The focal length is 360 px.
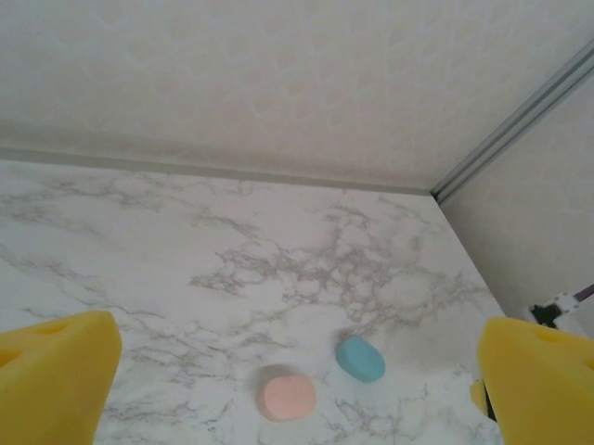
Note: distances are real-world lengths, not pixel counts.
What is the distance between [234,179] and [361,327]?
0.928 feet

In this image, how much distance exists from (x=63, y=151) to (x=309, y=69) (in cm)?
32.5

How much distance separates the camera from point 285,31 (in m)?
0.406

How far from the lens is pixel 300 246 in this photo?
1.729 ft

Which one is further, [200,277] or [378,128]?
[378,128]

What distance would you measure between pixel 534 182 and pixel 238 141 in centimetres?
55.6

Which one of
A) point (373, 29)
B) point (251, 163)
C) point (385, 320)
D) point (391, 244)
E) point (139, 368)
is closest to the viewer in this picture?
point (139, 368)

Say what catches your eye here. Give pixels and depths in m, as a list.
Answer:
- pink rounded case (286, 397): 0.362 m

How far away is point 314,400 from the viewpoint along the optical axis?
1.225 feet

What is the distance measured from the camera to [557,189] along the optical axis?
2.116ft

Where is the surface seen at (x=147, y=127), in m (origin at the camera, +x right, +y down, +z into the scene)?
(-0.190, -0.121, 0.463)

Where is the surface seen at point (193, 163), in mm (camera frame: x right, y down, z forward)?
(-152, -87, 540)

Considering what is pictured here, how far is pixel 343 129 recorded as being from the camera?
0.575 meters

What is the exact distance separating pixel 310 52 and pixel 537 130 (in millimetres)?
498

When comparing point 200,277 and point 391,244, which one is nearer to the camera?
point 200,277

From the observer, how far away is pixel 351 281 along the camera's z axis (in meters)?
0.530

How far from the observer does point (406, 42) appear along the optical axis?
46.7 cm

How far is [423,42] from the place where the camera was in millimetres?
475
